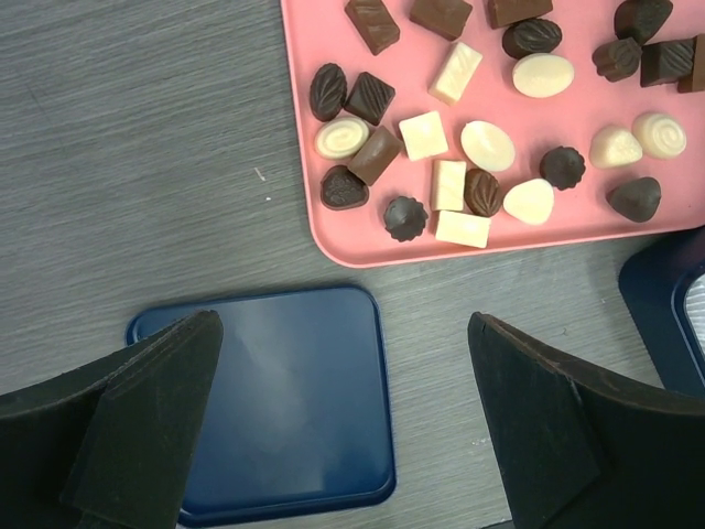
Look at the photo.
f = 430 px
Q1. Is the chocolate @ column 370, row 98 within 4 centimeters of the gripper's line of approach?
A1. yes

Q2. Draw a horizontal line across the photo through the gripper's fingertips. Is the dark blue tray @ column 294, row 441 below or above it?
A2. below

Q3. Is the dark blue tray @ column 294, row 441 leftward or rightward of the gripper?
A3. left

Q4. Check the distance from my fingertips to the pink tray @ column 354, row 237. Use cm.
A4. 16.5 centimeters

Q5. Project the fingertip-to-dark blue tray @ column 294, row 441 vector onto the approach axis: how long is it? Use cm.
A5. 3.1 centimeters

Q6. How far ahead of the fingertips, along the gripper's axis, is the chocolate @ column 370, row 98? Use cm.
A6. 17.9 centimeters

